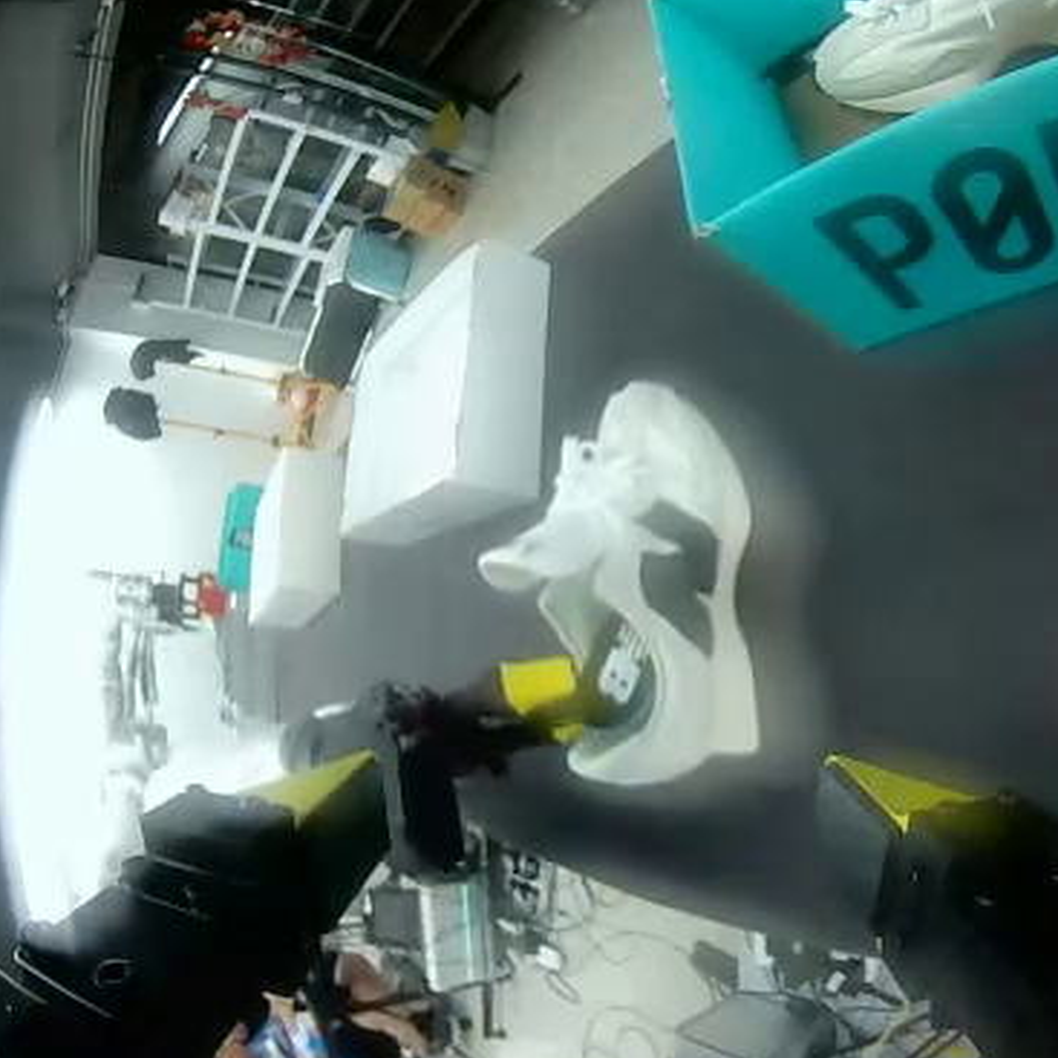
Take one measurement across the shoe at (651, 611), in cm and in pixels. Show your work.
Actual span ~ 23.9 cm
Opposite edges: (572, 440), (717, 754)
Apparent span = sqrt((717 - 572)**2 + (754 - 440)**2) = 346 px
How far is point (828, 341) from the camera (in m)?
0.380
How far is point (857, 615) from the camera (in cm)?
34.6
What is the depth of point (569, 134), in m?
2.203
